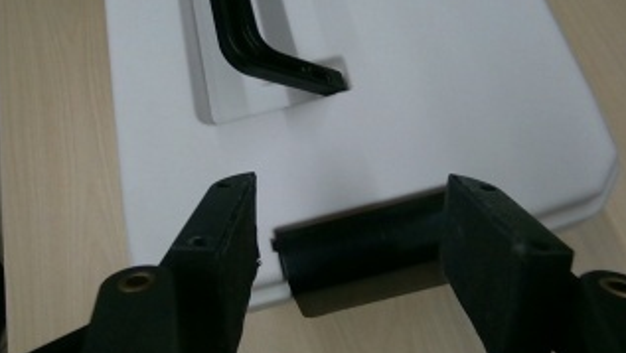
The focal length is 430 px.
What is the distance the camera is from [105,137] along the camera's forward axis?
0.33 m

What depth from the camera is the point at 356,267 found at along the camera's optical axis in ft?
0.46

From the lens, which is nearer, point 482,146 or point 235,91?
point 482,146

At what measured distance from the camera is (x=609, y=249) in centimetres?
27.5

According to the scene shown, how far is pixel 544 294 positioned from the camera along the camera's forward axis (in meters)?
0.07

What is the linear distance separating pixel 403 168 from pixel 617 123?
0.24m

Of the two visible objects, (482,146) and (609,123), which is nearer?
(482,146)

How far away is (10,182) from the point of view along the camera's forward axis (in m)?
0.32

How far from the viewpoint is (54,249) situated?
0.997 ft

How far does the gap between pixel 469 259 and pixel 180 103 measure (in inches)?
4.69

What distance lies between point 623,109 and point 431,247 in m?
0.25

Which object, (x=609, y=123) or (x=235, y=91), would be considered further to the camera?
(x=609, y=123)

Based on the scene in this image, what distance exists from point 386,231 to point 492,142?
0.158ft

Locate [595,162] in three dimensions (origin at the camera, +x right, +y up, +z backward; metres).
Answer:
(0.093, 0.005, -0.142)

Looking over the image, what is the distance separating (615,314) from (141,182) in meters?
0.14

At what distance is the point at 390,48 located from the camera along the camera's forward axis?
162 millimetres

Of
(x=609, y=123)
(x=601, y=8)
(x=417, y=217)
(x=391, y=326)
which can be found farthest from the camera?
(x=601, y=8)

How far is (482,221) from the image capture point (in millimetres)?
83

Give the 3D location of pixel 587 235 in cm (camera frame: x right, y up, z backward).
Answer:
(17.8, -3.8, -27.9)

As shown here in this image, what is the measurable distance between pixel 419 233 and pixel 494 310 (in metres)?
0.06

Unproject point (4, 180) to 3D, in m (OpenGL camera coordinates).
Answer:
(-0.237, -0.003, -0.324)

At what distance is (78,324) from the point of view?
0.940 feet

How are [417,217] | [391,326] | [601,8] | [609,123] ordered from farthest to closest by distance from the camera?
1. [601,8]
2. [609,123]
3. [391,326]
4. [417,217]
